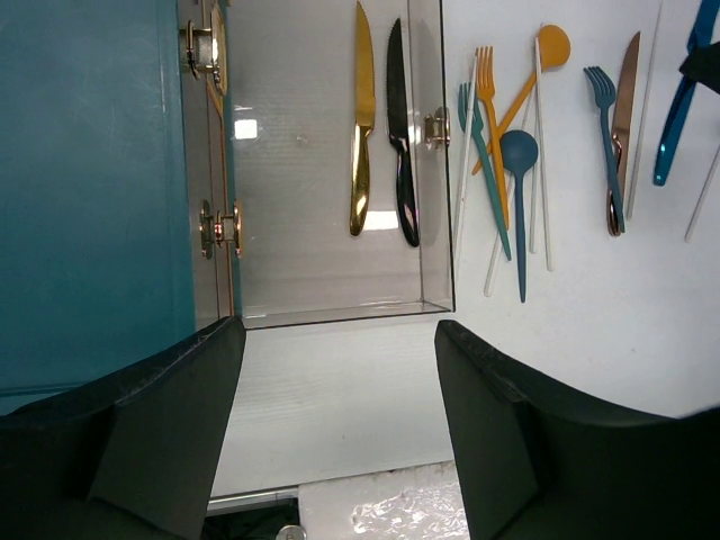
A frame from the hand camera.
After mirroring the image top-to-bottom, which would appear higher, the blue spoon at (519, 146) or the blue knife at (701, 34)?
the blue spoon
In the camera image, which way does the gripper travel when it goes straight from the black knife at (398, 134) over to the blue knife at (701, 34): left or right?
right
If I drag the blue spoon at (519, 146) straight away from the black knife at (398, 134), which way does it move in the image, right or left?
right
For the blue spoon at (519, 146) to come late in a sideways sweep across the picture, which side should the sweep start on, right or left?
left
Suppose the frame were flipped horizontally; would the blue knife at (701, 34) then be leftward of the gold knife at (363, 42)?
yes
